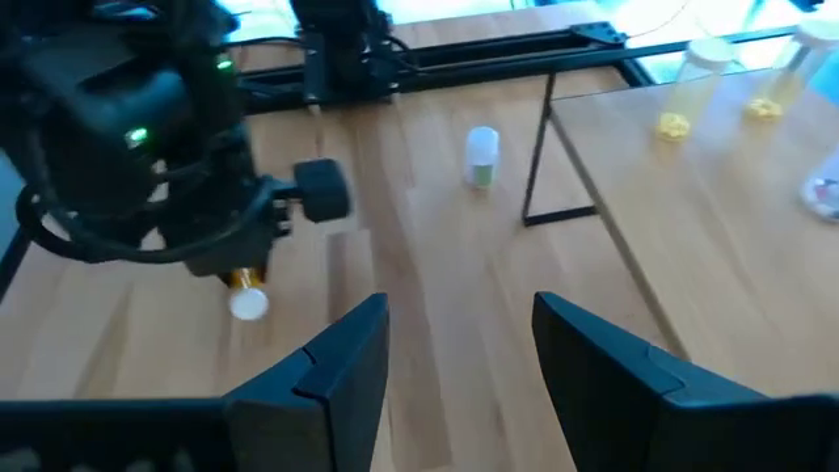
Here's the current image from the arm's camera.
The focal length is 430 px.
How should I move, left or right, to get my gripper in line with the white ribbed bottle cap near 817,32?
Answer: Right, I think.
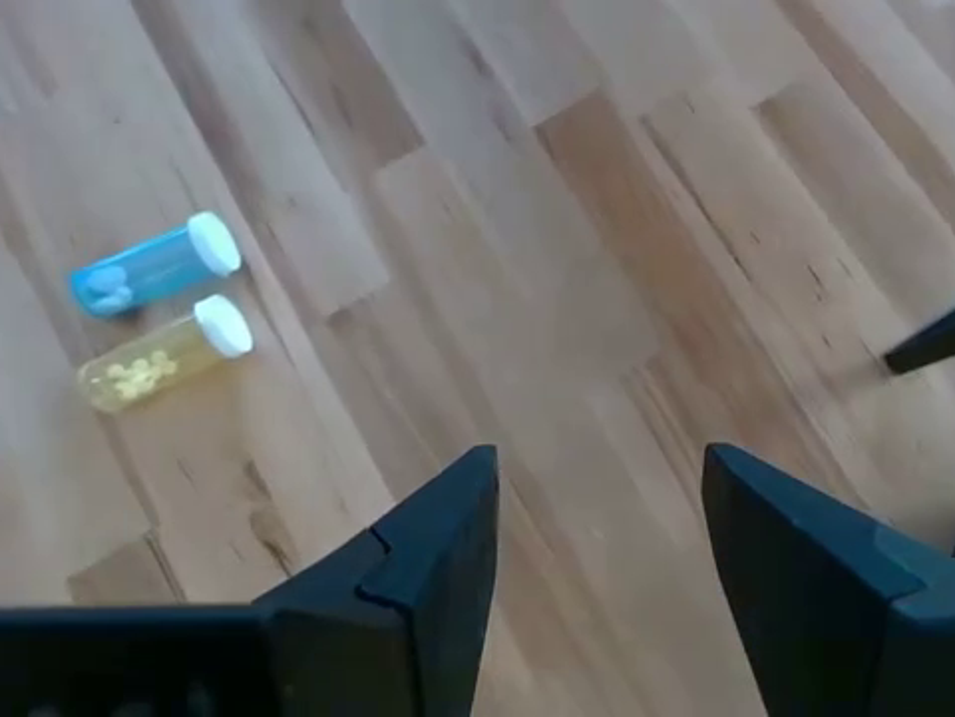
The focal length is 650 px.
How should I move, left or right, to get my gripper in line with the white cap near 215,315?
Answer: Left, I think.
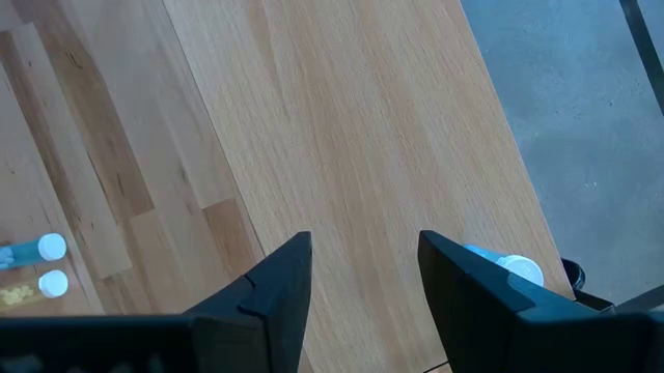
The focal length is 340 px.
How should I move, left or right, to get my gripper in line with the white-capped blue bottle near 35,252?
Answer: Left, I think.
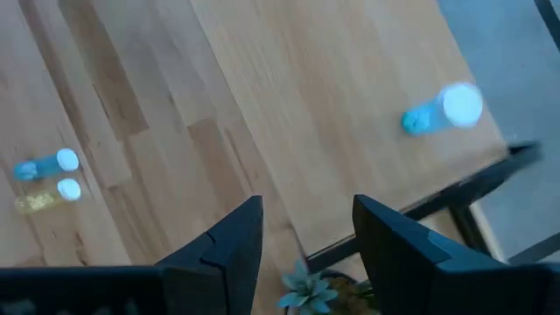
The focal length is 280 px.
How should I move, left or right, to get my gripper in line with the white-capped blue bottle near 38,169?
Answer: Left, I think.
